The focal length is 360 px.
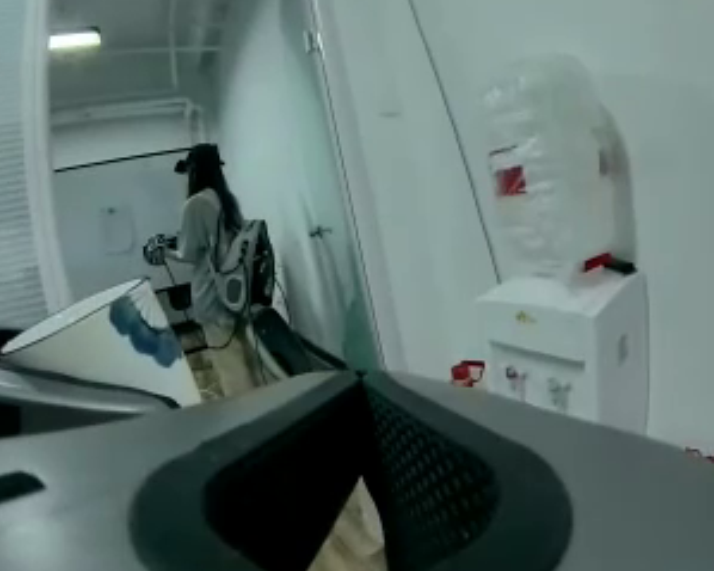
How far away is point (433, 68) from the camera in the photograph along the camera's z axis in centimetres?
100.0

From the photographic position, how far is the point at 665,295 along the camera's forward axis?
69.7 cm

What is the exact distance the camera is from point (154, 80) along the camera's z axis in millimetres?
3335

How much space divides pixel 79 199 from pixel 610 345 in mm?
2614

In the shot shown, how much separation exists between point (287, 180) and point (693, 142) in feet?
7.030

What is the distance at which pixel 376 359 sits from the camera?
4.362ft

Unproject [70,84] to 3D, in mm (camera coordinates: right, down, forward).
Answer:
(-3200, -1960, 2933)

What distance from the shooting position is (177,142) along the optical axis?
3.739 metres

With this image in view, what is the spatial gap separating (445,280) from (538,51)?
819 millimetres

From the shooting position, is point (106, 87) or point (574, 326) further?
point (106, 87)

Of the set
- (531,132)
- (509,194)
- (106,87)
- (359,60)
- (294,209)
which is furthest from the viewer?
(106,87)

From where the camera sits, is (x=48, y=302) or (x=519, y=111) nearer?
(x=519, y=111)

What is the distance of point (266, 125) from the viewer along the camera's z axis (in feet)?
7.845

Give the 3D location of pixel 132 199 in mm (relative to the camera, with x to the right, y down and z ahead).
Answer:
(-1427, -475, 2044)

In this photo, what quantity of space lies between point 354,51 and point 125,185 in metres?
1.750

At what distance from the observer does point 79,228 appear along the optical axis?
1.928m

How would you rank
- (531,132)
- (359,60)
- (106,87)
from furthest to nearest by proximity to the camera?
(106,87)
(359,60)
(531,132)

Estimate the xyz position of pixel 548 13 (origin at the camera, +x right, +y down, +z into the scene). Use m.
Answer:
(0.480, -0.642, 0.647)

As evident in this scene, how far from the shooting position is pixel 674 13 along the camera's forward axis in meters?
0.434

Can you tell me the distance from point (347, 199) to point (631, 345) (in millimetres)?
904

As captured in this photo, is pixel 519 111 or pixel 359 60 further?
pixel 359 60

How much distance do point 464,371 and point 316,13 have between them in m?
1.339

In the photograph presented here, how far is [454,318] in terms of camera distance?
4.329ft
